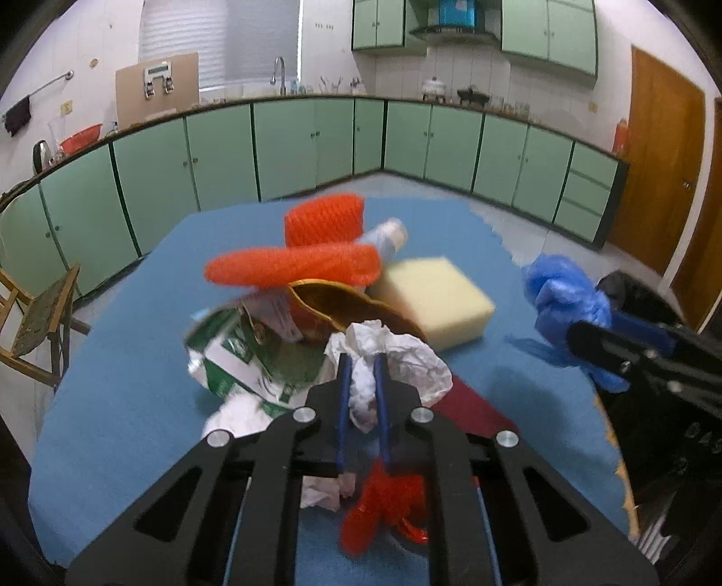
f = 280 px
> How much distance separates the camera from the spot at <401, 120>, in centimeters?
It's 212.3 cm away.
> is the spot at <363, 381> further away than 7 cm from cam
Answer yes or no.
yes
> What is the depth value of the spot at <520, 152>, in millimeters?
About 1625 mm from the camera.
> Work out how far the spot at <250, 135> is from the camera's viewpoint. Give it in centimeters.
I'd estimate 138.0 cm.
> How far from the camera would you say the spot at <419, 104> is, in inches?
Approximately 76.1 in.
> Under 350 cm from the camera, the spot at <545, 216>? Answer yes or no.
yes
